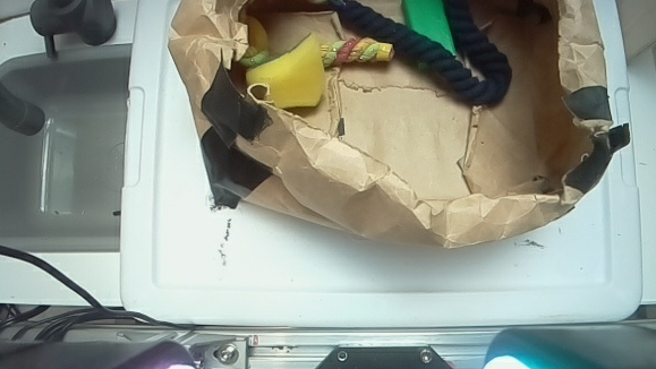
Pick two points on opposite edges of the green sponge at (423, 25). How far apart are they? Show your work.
Real size ≈ 2.7 cm
Edge pixels: (412, 29), (446, 20)
Size in the image = √((446 − 412)² + (29 − 20)²) = 35 px
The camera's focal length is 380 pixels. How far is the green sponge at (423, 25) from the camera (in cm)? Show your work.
Distance = focal length × real size ÷ size in the image = 380 × 2.7 ÷ 35 = 29.3 cm
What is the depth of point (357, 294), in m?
0.287
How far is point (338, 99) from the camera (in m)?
0.292
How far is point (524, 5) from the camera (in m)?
0.280
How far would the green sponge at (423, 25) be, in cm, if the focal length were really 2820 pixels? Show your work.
Distance = focal length × real size ÷ size in the image = 2820 × 2.7 ÷ 35 = 217.5 cm
